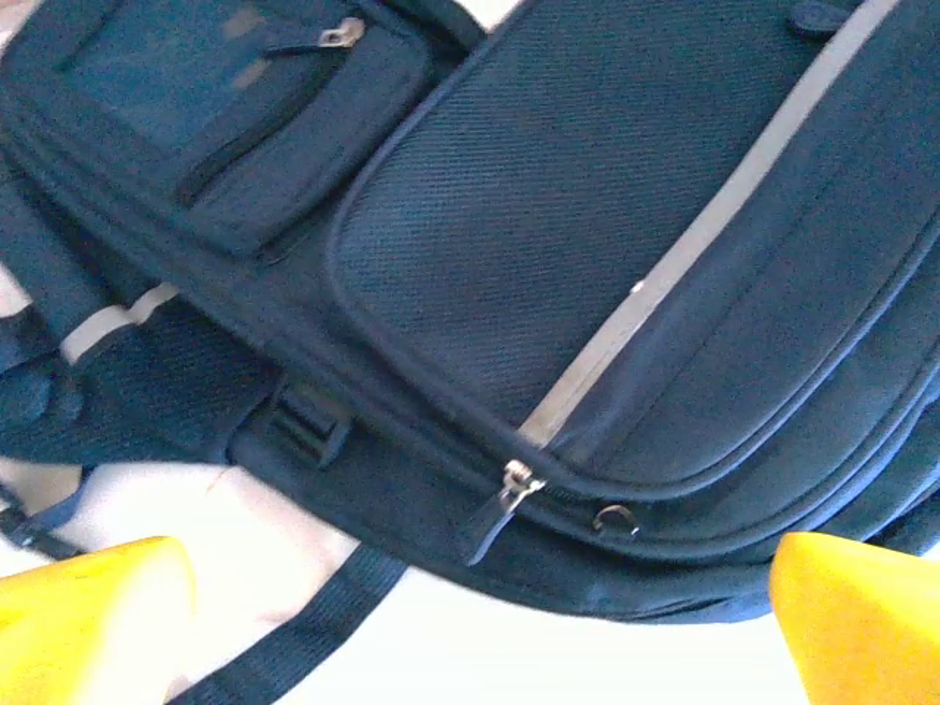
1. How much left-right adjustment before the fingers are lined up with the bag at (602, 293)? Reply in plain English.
Estimate: 4 centimeters right.
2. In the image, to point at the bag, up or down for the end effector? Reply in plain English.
Camera frame says up.
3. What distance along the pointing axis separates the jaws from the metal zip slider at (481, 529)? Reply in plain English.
8 centimeters forward.
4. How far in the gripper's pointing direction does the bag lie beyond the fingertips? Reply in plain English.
10 centimeters or so.
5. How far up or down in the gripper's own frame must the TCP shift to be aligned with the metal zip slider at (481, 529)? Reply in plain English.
You'd move 6 centimeters down.
